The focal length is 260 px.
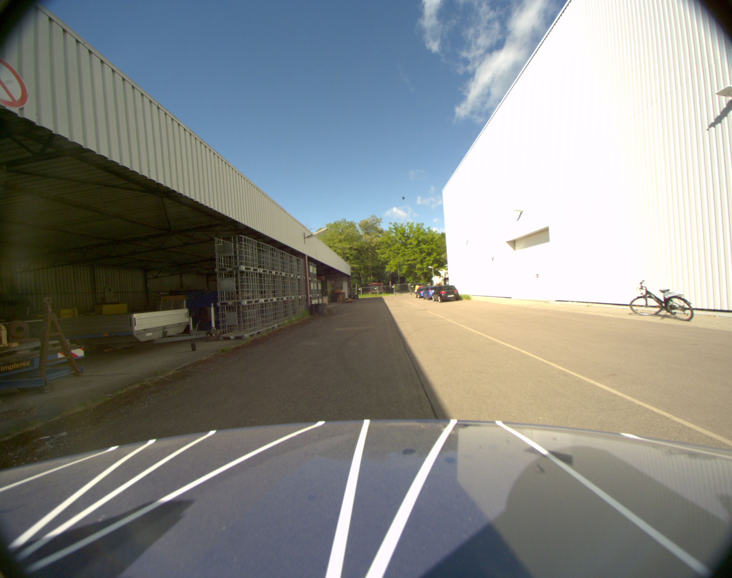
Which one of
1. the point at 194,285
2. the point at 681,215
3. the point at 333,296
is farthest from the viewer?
the point at 333,296

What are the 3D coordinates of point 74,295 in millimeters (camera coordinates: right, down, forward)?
(-18032, 211, 15847)

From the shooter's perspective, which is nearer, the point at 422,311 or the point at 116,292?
the point at 422,311

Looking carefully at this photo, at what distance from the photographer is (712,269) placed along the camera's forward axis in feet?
25.0

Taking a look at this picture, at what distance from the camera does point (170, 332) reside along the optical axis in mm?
7366

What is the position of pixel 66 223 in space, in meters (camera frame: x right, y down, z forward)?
(-11.77, -2.69, 10.05)

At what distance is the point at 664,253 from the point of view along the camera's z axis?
29.0 ft

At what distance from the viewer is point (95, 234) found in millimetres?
11689

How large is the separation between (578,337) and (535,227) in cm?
1139

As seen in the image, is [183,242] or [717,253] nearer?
[717,253]

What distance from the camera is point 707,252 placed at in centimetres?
767

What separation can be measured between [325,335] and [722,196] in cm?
1261

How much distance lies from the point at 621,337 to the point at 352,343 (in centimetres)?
712

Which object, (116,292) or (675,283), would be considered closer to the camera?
(675,283)

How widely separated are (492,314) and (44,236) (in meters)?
20.4

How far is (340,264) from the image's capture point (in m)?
30.3

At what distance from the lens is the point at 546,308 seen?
12.8 metres

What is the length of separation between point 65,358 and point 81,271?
18247mm

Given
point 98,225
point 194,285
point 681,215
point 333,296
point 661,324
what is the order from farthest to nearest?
point 333,296
point 194,285
point 98,225
point 681,215
point 661,324

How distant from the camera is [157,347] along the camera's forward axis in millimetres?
6720

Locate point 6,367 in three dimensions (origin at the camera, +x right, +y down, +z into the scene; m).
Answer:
(-5.59, 1.17, 3.98)

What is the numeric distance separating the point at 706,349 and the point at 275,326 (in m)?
12.3

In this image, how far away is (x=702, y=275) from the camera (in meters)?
7.84
